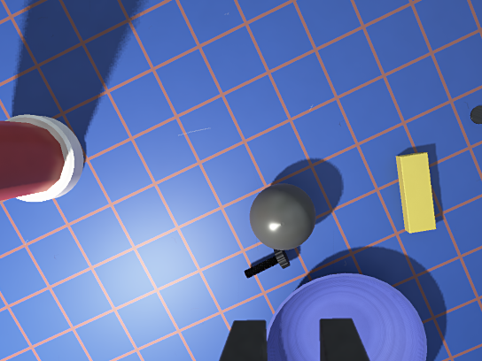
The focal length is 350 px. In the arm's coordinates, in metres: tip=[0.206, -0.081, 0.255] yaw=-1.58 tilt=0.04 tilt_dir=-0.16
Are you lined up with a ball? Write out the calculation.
Ball: pixel (283, 217)
Spot straight below the gripper: (288, 213)
Offset right in the picture ≈ -0.005 m
Offset up in the picture ≈ -0.003 m
Picture right, in the arm's axes = (cos(yaw), sin(yaw)) = (cos(-1.58), sin(-1.58)) = (-0.009, -1.000)
Picture up, in the arm's axes = (-sin(yaw), cos(yaw)) = (1.000, -0.009)
Move = offset right × picture right + offset up × picture up = -0.005 × (-0.009, -1.000) + (-0.003) × (1.000, -0.009) = (-0.003, 0.005) m
Target = tip + move = (0.206, -0.081) + (-0.003, 0.005) = (0.203, -0.076) m
Length of the move = √((-0.003)² + 0.005²) = 0.006 m
Lined up (within 0.02 m)? 0.006 < 0.02, so yes
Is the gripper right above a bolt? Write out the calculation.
Bolt: pixel (268, 264)
Spot straight below the gripper: (288, 213)
Offset right in the picture ≈ -0.022 m
Offset up in the picture ≈ -0.065 m
Picture right, in the arm's axes = (cos(yaw), sin(yaw)) = (cos(-1.58), sin(-1.58)) = (-0.009, -1.000)
Picture up, in the arm's axes = (-sin(yaw), cos(yaw)) = (1.000, -0.009)
Move = offset right × picture right + offset up × picture up = -0.022 × (-0.009, -1.000) + (-0.065) × (1.000, -0.009) = (-0.065, 0.023) m
Target = tip + move = (0.206, -0.081) + (-0.065, 0.023) = (0.141, -0.058) m
Length of the move = √((-0.065)² + 0.023²) = 0.069 m
Lined up (within 0.02 m)? 0.069 ≥ 0.02, so no
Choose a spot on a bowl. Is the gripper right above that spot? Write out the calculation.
Bowl: pixel (375, 324)
Spot straight below the gripper: (288, 213)
Offset right in the picture ≈ 0.095 m
Offset up in the picture ≈ -0.142 m
Picture right, in the arm's axes = (cos(yaw), sin(yaw)) = (cos(-1.58), sin(-1.58)) = (-0.009, -1.000)
Picture up, in the arm's axes = (-sin(yaw), cos(yaw)) = (1.000, -0.009)
Move = offset right × picture right + offset up × picture up = 0.095 × (-0.009, -1.000) + (-0.142) × (1.000, -0.009) = (-0.143, -0.094) m
Target = tip + move = (0.206, -0.081) + (-0.143, -0.094) = (0.063, -0.175) m
Length of the move = √((-0.143)² + (-0.094)²) = 0.171 m
Lined up (within 0.02 m)? 0.171 ≥ 0.02, so no
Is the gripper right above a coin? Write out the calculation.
Coin: pixel (479, 114)
Spot straight below the gripper: (288, 213)
Offset right in the picture ≈ 0.205 m
Offset up in the picture ≈ 0.089 m
Picture right, in the arm's axes = (cos(yaw), sin(yaw)) = (cos(-1.58), sin(-1.58)) = (-0.009, -1.000)
Picture up, in the arm's axes = (-sin(yaw), cos(yaw)) = (1.000, -0.009)
Move = offset right × picture right + offset up × picture up = 0.205 × (-0.009, -1.000) + 0.089 × (1.000, -0.009) = (0.087, -0.206) m
Target = tip + move = (0.206, -0.081) + (0.087, -0.206) = (0.293, -0.287) m
Length of the move = √(0.087² + (-0.206)²) = 0.224 m
Lined up (within 0.02 m)? 0.224 ≥ 0.02, so no
